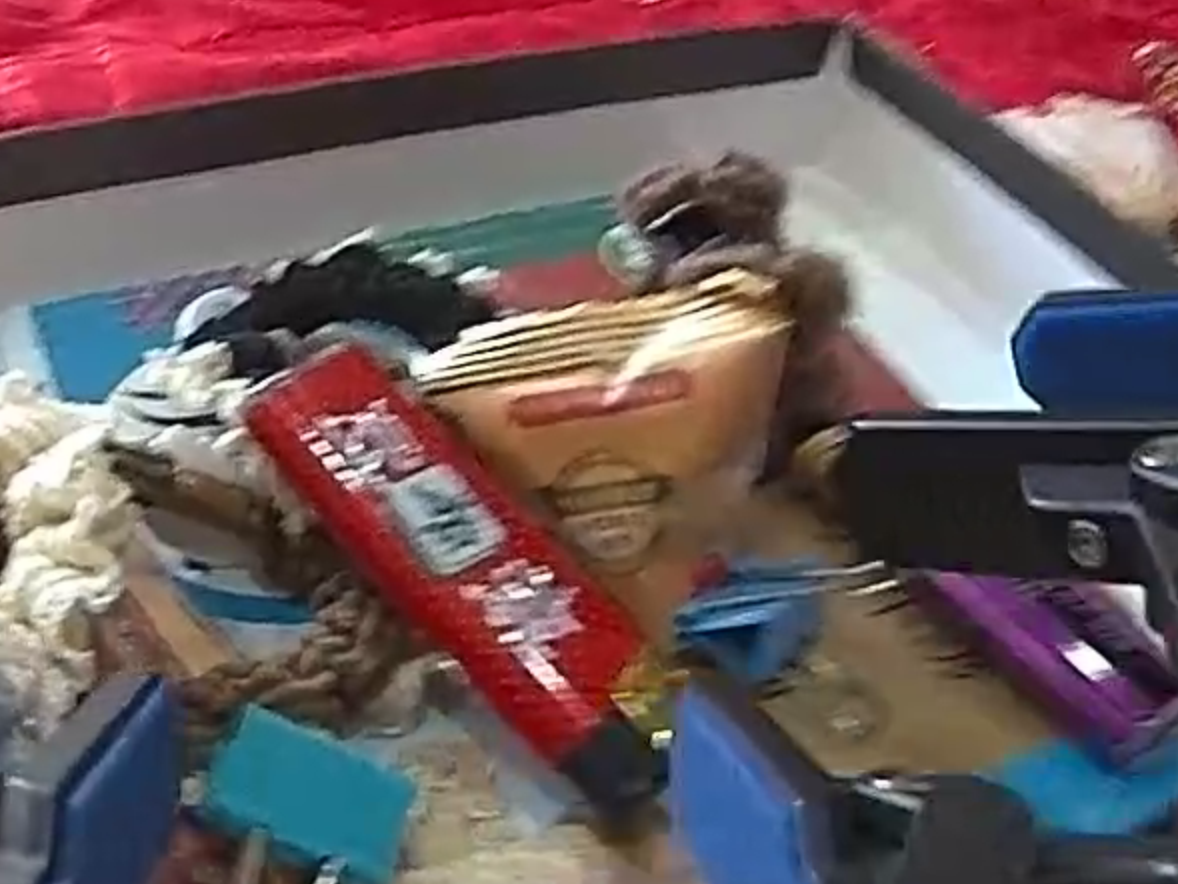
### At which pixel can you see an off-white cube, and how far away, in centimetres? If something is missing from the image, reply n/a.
n/a

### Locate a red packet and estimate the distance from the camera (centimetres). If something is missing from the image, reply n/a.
[439, 553], 20 centimeters

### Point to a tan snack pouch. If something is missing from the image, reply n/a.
[621, 413]

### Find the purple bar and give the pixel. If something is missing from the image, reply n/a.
[1049, 663]

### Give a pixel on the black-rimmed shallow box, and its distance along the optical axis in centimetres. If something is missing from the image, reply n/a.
[139, 163], 29 centimeters

